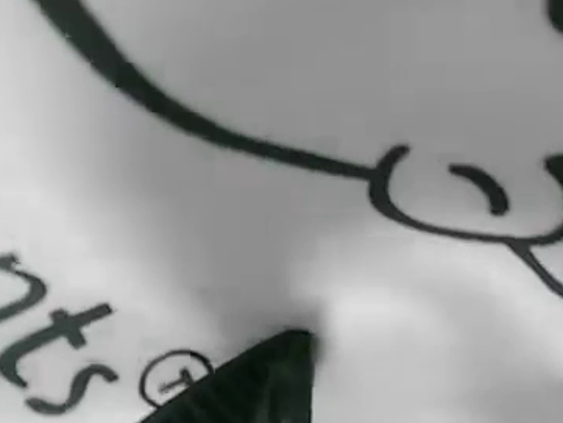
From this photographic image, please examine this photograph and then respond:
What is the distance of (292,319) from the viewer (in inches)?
5.19

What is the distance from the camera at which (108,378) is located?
0.139 meters

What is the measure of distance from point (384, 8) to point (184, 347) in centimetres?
7.3

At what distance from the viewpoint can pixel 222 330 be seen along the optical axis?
13.3 centimetres

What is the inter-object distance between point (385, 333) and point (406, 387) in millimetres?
14

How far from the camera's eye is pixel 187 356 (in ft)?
0.446

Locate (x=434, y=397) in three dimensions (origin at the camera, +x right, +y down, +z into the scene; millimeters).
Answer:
(31, 37, 138)

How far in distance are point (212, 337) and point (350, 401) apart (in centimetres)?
3.1

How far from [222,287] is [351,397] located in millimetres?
36

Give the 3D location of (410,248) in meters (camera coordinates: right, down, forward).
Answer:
(0.023, 0.007, 0.123)

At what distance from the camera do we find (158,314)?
0.431 ft

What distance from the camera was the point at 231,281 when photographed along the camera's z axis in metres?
0.128

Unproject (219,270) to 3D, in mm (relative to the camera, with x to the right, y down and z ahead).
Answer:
(-11, 11, 127)

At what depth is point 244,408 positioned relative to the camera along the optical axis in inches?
4.24

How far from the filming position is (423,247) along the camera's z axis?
4.83 inches

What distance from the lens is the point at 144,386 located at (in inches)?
5.49
